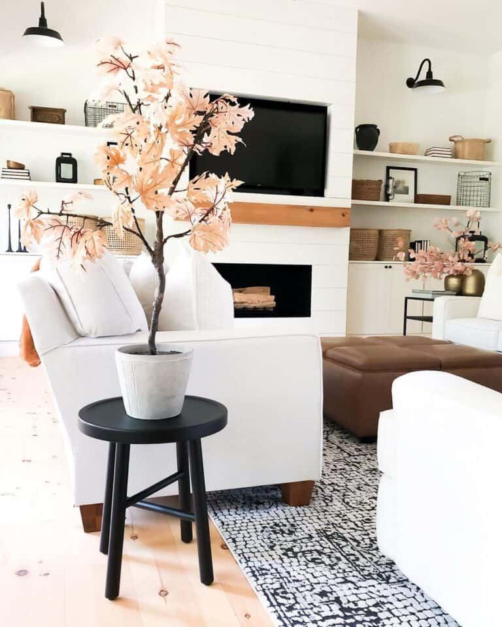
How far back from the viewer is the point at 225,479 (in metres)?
1.89

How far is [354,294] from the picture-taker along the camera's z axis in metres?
5.55

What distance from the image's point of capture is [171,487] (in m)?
1.85

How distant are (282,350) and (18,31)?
14.2 feet

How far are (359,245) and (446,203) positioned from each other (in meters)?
1.16

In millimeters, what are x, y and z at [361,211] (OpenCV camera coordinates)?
(1112, -1026, 5887)

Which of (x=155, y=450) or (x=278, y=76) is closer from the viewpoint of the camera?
(x=155, y=450)

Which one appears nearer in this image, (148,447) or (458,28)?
(148,447)

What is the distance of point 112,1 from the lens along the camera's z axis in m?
4.54

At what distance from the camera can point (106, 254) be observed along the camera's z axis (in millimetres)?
1887

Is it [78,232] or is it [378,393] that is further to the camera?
[378,393]

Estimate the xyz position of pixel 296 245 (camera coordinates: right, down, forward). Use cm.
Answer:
(40, -61, 517)

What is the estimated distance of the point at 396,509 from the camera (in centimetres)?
149

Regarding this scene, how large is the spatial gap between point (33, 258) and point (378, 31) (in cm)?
376

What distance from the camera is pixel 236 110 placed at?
138 centimetres

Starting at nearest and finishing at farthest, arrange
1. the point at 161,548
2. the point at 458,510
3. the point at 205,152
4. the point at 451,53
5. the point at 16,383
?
1. the point at 458,510
2. the point at 161,548
3. the point at 16,383
4. the point at 205,152
5. the point at 451,53

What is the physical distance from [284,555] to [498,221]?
5.37 metres

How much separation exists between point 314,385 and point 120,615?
91cm

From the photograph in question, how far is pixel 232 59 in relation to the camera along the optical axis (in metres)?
4.76

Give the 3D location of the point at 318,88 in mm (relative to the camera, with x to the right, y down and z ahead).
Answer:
(585, -1947, 5043)

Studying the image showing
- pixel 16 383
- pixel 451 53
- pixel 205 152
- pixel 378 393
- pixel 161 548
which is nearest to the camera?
pixel 161 548

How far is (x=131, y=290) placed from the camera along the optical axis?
194 centimetres

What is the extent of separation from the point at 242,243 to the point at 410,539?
3.81m
